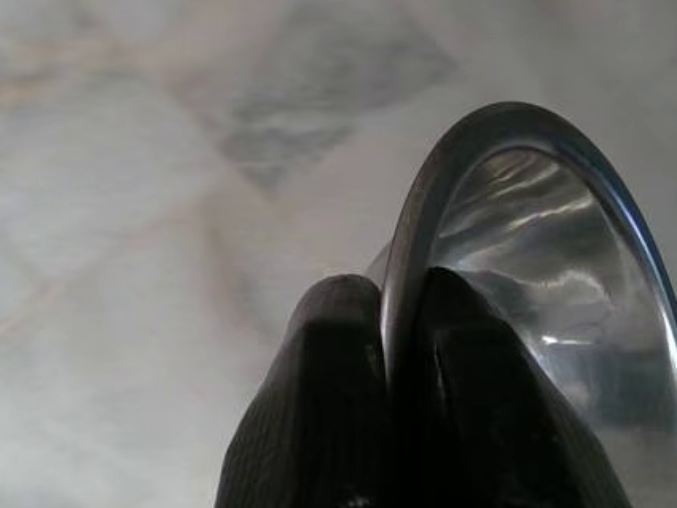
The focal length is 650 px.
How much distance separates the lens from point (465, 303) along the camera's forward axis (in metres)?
0.078

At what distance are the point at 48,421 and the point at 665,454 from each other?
0.638 metres

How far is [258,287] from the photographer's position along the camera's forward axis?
2.191 ft

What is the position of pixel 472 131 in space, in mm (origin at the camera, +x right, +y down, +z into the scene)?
(21, -19, 102)

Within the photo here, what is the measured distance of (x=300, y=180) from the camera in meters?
0.683

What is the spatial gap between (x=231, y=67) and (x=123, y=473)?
1.464 feet

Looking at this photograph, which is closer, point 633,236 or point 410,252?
point 410,252

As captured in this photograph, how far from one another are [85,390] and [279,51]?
16.52 inches

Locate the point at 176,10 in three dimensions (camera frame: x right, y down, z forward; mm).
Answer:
(-187, -281, 744)

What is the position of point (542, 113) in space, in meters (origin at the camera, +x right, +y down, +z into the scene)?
(0.039, -0.027, 0.125)

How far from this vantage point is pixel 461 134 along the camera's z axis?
0.099m

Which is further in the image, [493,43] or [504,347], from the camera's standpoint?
[493,43]

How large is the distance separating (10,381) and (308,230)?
0.344 metres

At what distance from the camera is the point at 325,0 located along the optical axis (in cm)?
74.0

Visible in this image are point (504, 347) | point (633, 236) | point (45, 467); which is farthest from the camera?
point (45, 467)

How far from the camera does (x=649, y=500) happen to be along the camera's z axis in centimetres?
15.6

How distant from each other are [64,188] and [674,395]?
0.686 meters

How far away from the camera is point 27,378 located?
66.6cm

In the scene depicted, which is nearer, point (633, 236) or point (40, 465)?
point (633, 236)

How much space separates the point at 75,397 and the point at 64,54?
38.9 cm

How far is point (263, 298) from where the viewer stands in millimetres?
666

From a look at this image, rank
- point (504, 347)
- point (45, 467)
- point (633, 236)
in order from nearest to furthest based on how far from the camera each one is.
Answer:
1. point (504, 347)
2. point (633, 236)
3. point (45, 467)

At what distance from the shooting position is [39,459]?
65.4cm
